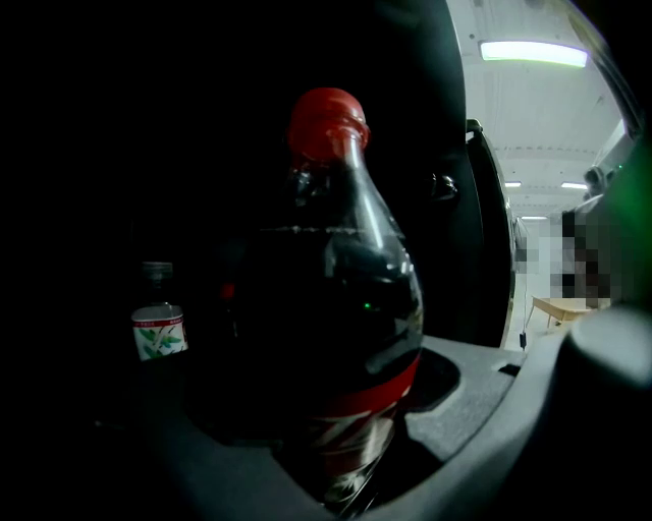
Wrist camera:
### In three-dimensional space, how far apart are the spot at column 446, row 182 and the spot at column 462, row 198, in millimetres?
Approx. 38 mm

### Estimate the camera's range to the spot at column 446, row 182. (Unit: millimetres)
Approx. 141 mm

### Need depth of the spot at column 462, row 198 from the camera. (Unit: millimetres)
Approx. 152 mm

